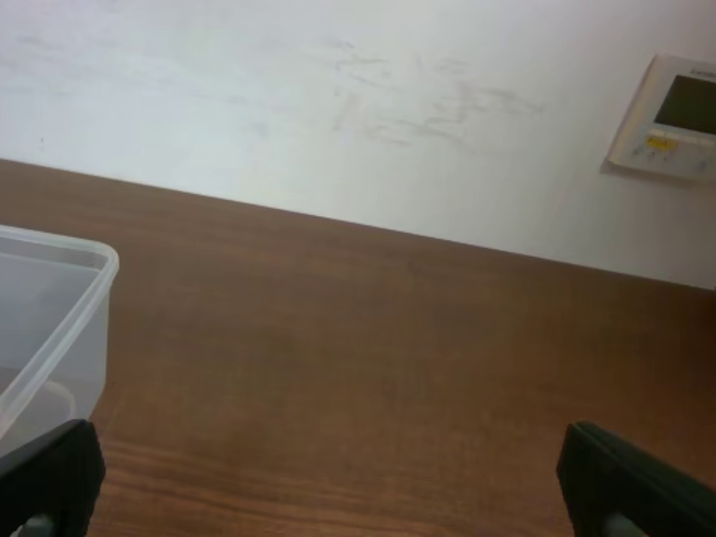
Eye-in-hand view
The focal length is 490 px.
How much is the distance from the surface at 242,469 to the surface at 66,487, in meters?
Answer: It comes to 0.220 m.
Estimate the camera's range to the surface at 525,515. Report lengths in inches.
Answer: Close to 11.9 in.
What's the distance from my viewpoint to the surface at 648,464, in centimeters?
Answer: Somewhere near 7.5 cm.
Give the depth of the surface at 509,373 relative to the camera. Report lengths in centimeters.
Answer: 42.7 cm from the camera.
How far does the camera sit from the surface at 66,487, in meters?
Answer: Its depth is about 0.080 m.
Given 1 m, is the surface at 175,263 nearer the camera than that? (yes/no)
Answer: Yes
